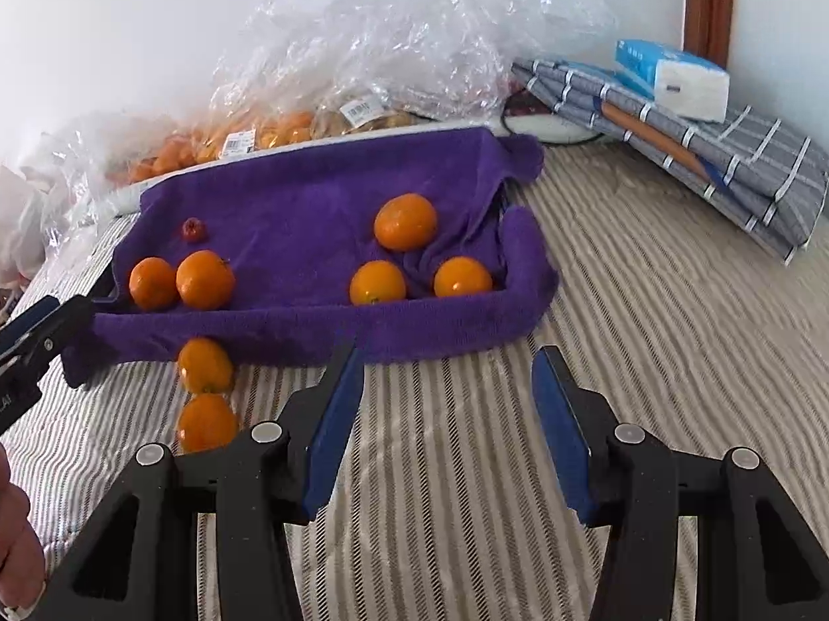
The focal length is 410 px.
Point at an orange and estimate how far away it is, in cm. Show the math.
Position in the image: (404, 225)
Endpoints: (374, 231), (435, 214)
Size in the image = sqrt((435 - 374)^2 + (231 - 214)^2) = 63 px
True size ≈ 4.1 cm
Depth = focal length * true size / size in the image = 410 * 4.1 / 63 = 26.7 cm
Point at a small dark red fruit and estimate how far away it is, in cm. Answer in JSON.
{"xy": [194, 231], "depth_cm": 30.1}
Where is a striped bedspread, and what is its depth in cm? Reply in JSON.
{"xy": [448, 545], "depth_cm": 13.4}
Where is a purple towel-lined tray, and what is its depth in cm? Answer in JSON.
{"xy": [290, 219], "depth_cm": 31.9}
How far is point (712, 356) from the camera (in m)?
0.185
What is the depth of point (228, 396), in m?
0.199
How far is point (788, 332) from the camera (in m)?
0.184
